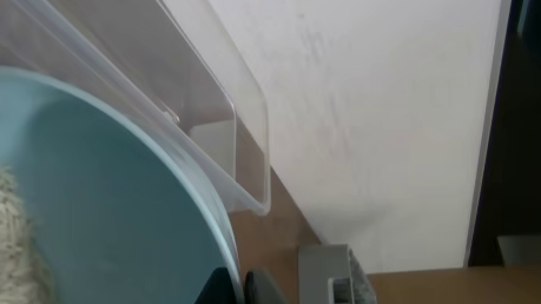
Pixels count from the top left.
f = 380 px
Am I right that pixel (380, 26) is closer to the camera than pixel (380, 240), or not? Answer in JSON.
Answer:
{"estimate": true}
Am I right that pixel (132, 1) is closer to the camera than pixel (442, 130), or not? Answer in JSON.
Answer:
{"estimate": true}
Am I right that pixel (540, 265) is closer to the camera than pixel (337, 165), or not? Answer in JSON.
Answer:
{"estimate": false}
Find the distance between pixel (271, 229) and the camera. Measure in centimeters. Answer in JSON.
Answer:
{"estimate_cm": 66.3}
